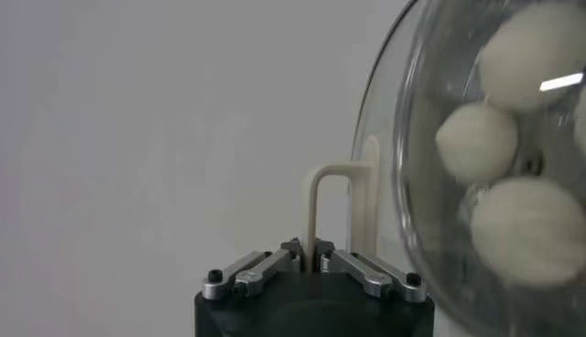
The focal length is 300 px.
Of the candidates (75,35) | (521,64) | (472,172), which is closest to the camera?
(521,64)

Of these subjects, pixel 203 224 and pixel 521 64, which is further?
pixel 203 224

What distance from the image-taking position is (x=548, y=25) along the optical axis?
0.201 m

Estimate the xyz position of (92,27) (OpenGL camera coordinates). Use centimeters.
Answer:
(-34.0, 23.8, -50.0)

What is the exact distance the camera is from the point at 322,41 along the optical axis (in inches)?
20.25

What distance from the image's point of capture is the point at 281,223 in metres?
0.531

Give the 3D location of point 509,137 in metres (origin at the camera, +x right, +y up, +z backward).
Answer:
(0.180, 0.027, -0.249)

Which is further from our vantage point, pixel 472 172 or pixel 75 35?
pixel 75 35

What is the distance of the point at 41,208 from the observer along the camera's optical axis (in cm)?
51.1

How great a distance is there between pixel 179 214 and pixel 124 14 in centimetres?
35.2

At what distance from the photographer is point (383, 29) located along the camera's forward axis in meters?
0.514

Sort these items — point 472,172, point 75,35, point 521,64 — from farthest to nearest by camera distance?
point 75,35
point 472,172
point 521,64

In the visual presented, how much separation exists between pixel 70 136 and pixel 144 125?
0.126 m

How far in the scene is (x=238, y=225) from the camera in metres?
0.530

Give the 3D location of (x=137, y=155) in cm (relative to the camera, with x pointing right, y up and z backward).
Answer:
(-27.1, 2.5, -51.8)

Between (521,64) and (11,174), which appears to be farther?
(11,174)

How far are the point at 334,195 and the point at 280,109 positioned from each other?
178 millimetres

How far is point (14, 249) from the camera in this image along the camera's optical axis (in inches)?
20.14

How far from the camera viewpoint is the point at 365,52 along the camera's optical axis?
1.690 ft

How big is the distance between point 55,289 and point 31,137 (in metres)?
0.264

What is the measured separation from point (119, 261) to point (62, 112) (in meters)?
0.273

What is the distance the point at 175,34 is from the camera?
50.6 cm

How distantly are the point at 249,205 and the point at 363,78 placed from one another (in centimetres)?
29.8
